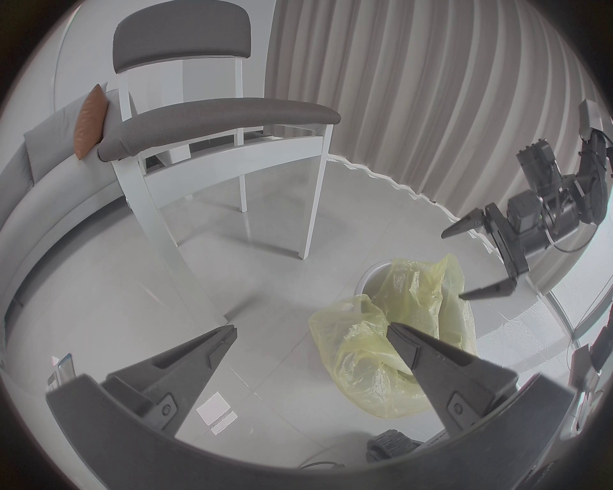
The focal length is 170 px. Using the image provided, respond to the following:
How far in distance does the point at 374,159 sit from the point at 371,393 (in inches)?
59.30

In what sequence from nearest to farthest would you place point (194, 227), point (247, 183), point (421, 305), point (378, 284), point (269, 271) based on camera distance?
point (421, 305), point (378, 284), point (269, 271), point (194, 227), point (247, 183)

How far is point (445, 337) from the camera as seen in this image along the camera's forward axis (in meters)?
0.23

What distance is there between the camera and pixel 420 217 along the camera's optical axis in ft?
3.13

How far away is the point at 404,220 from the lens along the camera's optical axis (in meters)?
0.88

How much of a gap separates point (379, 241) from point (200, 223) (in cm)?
79.2

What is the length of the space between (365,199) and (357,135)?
69.0cm

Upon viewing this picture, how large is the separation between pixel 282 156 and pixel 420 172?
1.31 metres

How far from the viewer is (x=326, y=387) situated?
12.49 inches

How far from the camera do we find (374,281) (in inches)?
11.33

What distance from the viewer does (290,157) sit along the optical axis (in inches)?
10.68

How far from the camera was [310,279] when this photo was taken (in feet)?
1.74

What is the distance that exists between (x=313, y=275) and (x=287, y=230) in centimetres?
23.3

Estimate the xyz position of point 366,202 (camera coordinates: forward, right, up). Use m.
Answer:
(0.948, 0.353, 0.254)

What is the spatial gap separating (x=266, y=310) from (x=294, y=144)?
41.1cm

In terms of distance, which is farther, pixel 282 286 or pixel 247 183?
pixel 247 183

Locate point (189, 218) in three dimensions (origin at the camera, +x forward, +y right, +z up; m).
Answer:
(0.656, -0.539, 0.120)

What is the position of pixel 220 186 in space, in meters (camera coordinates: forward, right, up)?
(0.882, -0.514, 0.349)

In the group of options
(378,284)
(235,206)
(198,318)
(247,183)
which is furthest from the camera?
(247,183)

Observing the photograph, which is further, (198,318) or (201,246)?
(201,246)

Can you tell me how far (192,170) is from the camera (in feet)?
0.51

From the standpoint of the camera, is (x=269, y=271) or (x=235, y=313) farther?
(x=269, y=271)

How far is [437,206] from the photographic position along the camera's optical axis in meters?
1.15
